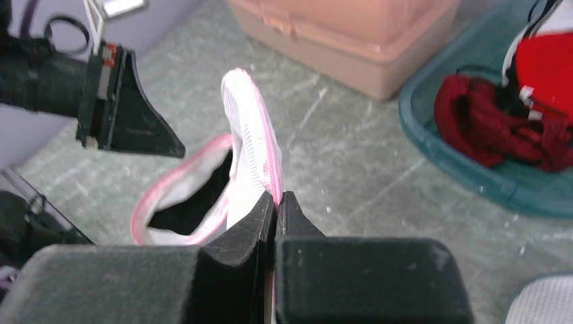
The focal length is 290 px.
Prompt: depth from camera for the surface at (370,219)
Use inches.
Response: 15.3 inches

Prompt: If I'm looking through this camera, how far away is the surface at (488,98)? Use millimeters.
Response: 392 millimeters

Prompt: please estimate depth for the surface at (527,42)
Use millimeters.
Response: 394 millimeters

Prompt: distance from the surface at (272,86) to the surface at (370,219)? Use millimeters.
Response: 320 millimeters

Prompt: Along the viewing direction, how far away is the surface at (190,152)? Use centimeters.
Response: 52.5 centimeters

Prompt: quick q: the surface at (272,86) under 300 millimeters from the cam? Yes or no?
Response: no

